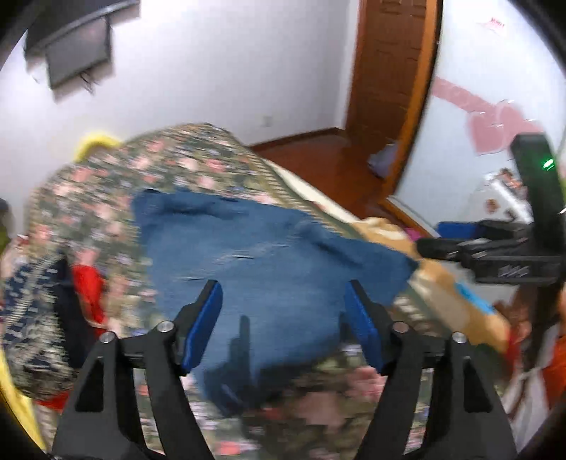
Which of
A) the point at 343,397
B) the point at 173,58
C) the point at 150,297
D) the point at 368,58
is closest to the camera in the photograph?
the point at 343,397

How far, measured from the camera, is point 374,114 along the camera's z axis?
1.590m

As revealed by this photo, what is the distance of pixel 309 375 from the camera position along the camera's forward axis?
198 millimetres

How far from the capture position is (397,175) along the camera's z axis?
1.061m

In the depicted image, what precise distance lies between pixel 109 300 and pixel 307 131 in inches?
78.68

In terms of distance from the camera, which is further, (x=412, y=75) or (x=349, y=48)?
(x=349, y=48)

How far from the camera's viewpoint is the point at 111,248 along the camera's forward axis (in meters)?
0.322

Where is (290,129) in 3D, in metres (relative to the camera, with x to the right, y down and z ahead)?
(0.068, -0.867, 1.761)

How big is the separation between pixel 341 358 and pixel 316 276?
0.109m

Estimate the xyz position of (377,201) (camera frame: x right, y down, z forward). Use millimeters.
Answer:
(614, -175, 1309)

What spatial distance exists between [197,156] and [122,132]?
944 millimetres

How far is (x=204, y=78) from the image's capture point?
1.052m

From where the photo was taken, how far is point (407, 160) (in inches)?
39.07

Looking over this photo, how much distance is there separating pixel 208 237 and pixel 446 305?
0.379m

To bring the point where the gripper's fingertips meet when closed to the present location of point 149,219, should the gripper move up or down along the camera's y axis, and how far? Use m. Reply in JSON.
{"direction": "up", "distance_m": 0.047}

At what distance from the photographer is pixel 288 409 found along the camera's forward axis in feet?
0.534

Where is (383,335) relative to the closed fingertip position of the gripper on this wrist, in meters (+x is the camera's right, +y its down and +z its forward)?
(0.039, 0.007, -0.060)

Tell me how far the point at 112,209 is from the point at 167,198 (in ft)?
0.914

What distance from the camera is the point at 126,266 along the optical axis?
0.290 m

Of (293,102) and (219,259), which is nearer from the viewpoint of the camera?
(219,259)

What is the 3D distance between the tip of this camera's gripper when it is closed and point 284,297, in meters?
0.071

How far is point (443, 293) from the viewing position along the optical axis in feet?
0.917

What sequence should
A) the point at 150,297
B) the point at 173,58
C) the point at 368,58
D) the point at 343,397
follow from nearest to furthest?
1. the point at 343,397
2. the point at 150,297
3. the point at 173,58
4. the point at 368,58

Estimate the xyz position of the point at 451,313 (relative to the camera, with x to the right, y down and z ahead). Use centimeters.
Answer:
(27.1, 13.7, 25.0)

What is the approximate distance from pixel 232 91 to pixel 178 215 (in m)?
1.332

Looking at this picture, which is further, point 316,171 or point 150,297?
point 316,171

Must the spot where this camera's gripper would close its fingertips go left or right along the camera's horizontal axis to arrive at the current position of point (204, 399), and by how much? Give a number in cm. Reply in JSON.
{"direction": "left", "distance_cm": 8.5}
